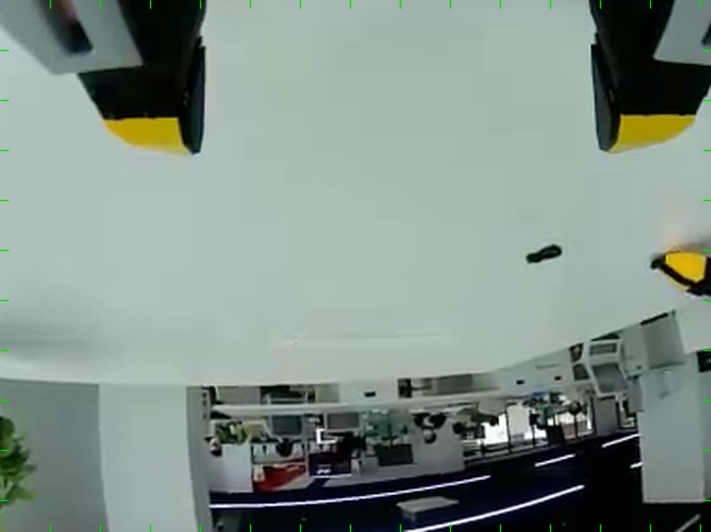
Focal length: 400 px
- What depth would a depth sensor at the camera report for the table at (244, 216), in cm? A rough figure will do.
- approximately 26 cm
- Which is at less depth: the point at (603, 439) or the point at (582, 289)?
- the point at (582, 289)
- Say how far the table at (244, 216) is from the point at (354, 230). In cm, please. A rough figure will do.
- approximately 8 cm
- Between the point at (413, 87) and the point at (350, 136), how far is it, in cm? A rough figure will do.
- approximately 4 cm
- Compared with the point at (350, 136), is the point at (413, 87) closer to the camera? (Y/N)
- Y
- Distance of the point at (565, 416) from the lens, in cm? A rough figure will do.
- approximately 472 cm
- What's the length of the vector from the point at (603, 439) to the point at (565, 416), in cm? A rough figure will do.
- approximately 84 cm
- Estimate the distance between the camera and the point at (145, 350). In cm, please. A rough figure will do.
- approximately 60 cm
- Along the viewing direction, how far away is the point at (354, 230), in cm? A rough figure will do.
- approximately 30 cm
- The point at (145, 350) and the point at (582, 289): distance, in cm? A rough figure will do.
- approximately 68 cm
